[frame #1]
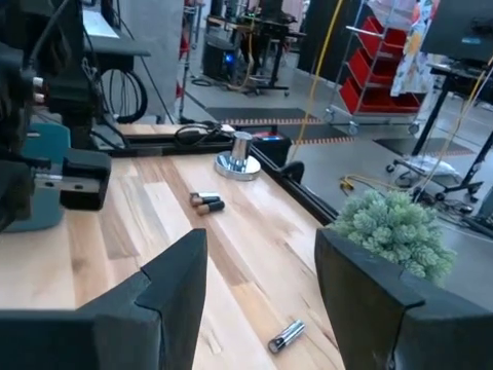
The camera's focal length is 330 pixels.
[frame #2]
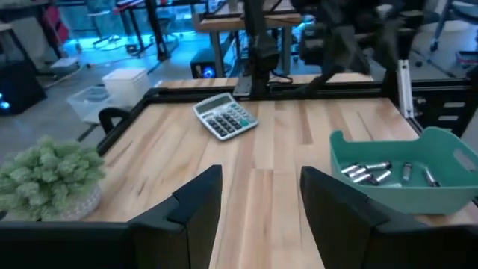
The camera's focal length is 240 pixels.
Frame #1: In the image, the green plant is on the right.
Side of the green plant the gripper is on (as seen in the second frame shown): right
